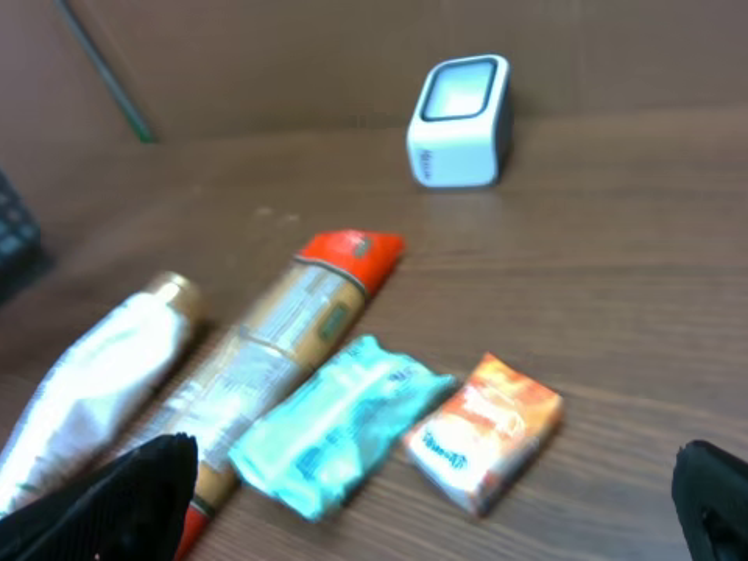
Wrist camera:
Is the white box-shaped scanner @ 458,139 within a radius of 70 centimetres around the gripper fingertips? Yes.
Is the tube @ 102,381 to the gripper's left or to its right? Left.
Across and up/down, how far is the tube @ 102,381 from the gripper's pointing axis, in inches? Left by 9.3 inches and down by 5.6 inches.
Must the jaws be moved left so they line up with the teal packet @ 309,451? Yes.
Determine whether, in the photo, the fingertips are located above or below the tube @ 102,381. Below.
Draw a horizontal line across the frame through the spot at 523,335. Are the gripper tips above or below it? Below.
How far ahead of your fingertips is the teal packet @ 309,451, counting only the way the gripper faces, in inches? 5.3 inches.
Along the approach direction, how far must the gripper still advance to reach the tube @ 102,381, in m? 0.218 metres.
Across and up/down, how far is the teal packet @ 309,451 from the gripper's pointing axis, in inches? Left by 2.7 inches and down by 4.9 inches.
